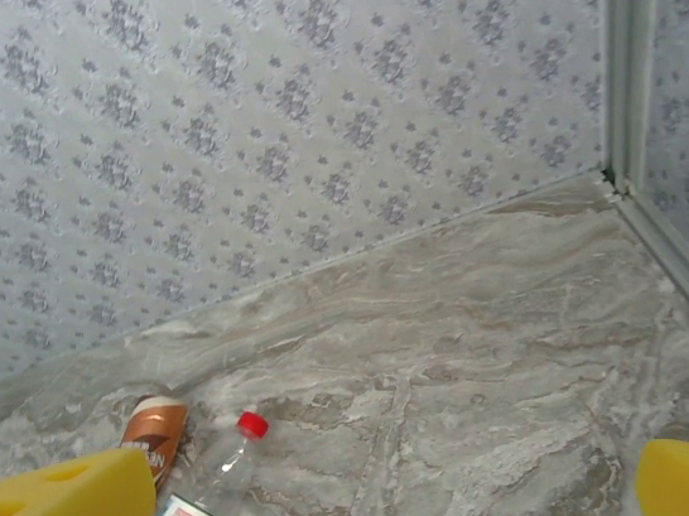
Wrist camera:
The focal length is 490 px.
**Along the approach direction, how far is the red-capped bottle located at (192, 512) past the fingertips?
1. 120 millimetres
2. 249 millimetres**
2. 249 millimetres

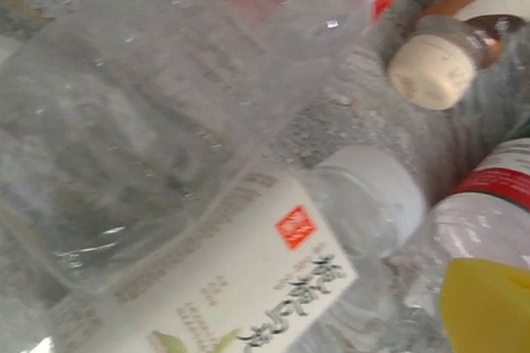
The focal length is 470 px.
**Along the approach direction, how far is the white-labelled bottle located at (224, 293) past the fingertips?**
22 millimetres

